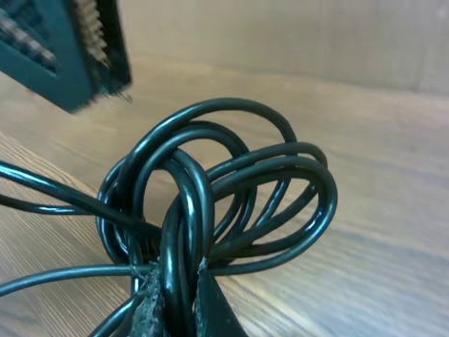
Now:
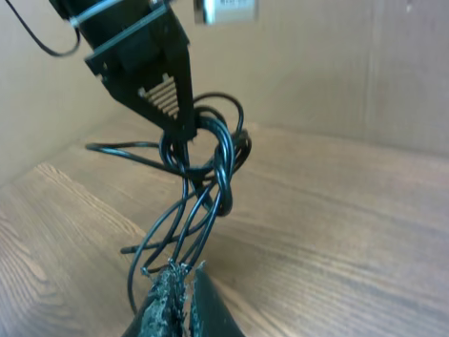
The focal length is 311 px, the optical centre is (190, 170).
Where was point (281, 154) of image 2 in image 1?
[233, 94]
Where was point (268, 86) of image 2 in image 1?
[218, 19]
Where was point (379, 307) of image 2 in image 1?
[328, 245]
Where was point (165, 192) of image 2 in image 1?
[107, 141]
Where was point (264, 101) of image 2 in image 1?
[215, 38]
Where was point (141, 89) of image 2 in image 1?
moved
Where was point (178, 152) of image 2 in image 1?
moved
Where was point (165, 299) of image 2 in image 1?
on the gripper
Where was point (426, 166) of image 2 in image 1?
[378, 100]
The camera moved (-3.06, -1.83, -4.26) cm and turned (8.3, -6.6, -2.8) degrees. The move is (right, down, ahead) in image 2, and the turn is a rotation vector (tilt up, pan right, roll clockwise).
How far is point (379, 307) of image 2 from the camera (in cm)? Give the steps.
In image 1: (328, 245)
Lens distortion: small
Without the rotation = (328, 245) rotated by (-8.3, 6.6, 2.8) degrees = (376, 310)
Parallax in x = 376 - 379 = -3 px, too small to triangulate
Estimated depth ≈ 32.8 cm
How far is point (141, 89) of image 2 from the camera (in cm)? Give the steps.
In image 1: it moved, so can't triangulate
Estimated depth ≈ 23.2 cm
